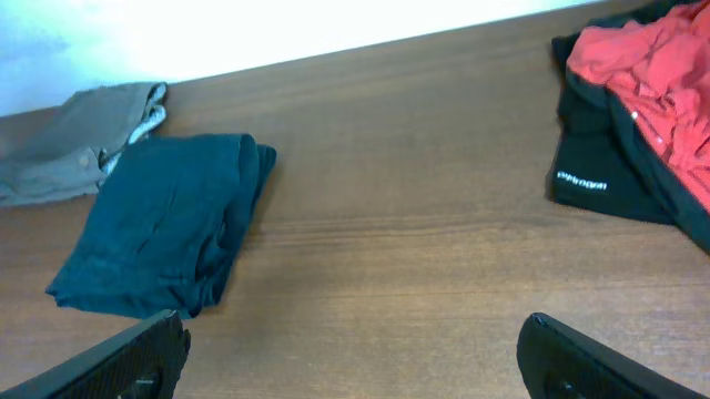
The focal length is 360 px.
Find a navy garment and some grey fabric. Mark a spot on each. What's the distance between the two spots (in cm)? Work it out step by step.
Navy garment: pixel (149, 264), depth ≈ 45.0 cm
Grey fabric: pixel (56, 170), depth ≈ 58.3 cm
Difference in the image plane ≈ 26.3 cm
Depth difference = 58.3 − 45.0 = 13.3 cm
Distance = √(difference in the image plane² + depth difference²) = √(26.3² + 13.3²) = 29.5 cm
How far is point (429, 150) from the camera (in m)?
0.50
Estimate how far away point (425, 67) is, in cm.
60.3
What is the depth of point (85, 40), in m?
0.68
